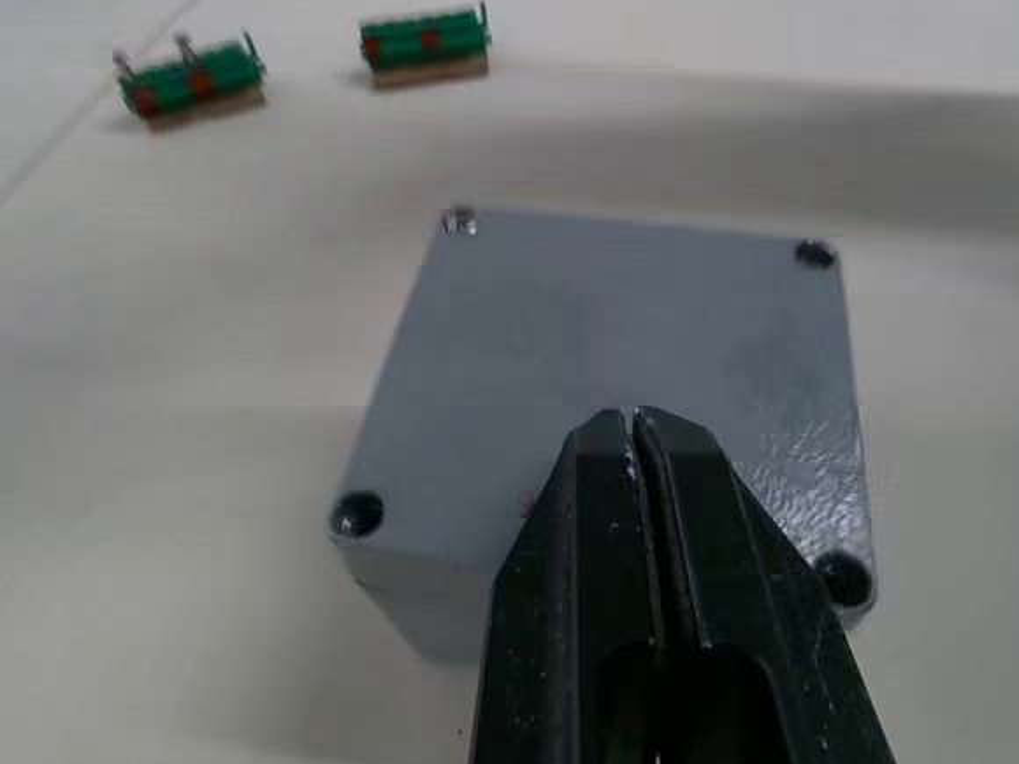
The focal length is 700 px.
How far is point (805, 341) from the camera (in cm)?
11.5
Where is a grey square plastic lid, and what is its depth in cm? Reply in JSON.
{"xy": [545, 320], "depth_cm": 11.8}
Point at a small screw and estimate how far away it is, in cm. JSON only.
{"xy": [817, 255], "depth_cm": 13.1}
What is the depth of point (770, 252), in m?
0.130
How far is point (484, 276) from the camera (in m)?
0.124
